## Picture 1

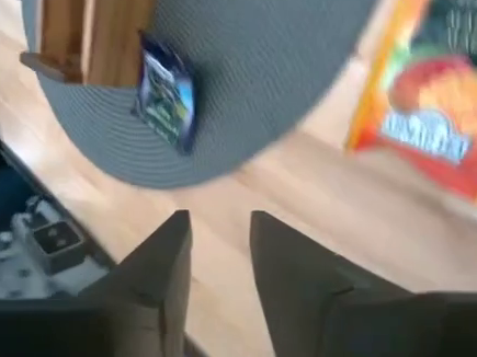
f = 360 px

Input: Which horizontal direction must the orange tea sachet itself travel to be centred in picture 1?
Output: left
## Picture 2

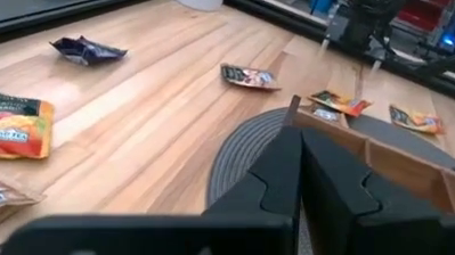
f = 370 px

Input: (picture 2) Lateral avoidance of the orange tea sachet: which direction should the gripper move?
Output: right
